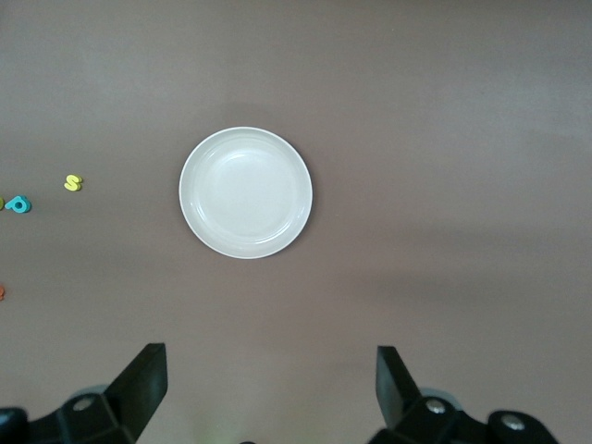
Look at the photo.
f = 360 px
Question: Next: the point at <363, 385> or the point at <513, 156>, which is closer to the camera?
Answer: the point at <513, 156>

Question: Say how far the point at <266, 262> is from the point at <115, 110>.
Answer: approx. 32.6 cm

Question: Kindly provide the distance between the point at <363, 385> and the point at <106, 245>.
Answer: approx. 49.7 cm

